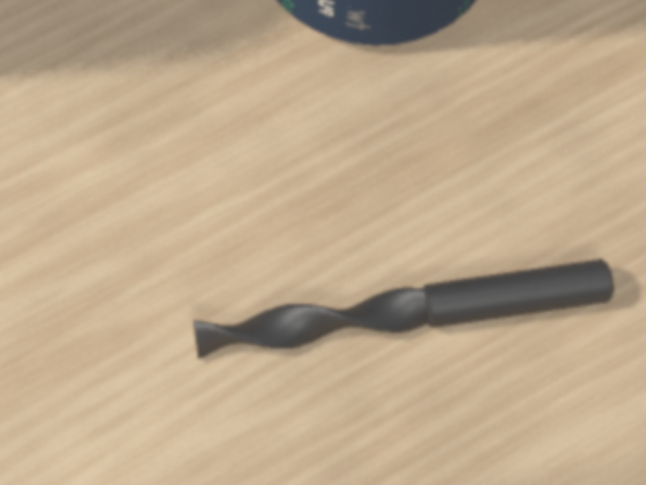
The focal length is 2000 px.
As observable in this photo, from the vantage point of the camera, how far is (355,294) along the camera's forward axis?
527 mm

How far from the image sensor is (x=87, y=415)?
0.510m

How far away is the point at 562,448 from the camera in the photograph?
51.2 cm

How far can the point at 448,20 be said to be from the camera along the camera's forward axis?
55.0 centimetres
